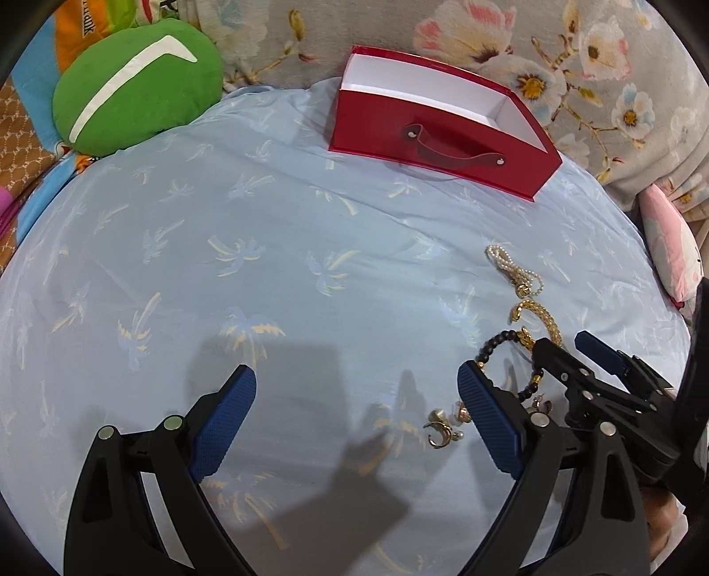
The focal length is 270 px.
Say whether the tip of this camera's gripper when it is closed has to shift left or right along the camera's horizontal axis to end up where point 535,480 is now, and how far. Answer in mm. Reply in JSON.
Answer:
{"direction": "right", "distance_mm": 43}

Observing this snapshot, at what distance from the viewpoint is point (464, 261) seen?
0.234m

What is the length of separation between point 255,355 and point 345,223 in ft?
0.443

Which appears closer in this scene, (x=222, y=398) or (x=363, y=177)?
(x=222, y=398)

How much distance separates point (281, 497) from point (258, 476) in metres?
0.017

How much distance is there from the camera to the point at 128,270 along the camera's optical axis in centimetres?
17.1

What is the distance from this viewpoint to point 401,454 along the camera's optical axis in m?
0.133

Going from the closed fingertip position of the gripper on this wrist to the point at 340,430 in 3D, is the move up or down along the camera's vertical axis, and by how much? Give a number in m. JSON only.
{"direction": "down", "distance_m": 0.044}

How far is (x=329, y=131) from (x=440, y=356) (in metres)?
0.339

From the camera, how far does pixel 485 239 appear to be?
0.263m

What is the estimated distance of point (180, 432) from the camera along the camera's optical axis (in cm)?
6.1

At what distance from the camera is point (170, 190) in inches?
9.33

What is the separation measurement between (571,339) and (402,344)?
0.183 metres

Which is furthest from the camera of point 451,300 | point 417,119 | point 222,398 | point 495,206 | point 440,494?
point 495,206

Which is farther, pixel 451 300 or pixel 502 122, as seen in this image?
pixel 502 122

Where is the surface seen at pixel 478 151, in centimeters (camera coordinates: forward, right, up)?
(30.2, 16.4, 18.0)

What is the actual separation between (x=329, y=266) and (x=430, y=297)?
0.263 ft

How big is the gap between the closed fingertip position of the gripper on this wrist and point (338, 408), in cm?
3.8

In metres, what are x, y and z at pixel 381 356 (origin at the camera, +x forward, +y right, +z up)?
(0.169, 0.017, -0.043)

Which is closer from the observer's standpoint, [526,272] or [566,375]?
[566,375]

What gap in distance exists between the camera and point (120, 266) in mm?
171

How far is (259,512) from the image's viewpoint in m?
0.101

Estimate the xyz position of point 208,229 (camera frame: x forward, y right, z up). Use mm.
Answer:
(210, -127, 50)

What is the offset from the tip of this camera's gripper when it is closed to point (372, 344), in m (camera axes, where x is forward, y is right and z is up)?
(0.042, 0.012, -0.002)

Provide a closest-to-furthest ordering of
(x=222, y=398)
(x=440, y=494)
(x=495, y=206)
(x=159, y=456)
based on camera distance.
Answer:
1. (x=159, y=456)
2. (x=222, y=398)
3. (x=440, y=494)
4. (x=495, y=206)

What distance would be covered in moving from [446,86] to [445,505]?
613mm

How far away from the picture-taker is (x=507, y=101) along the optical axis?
39.6cm
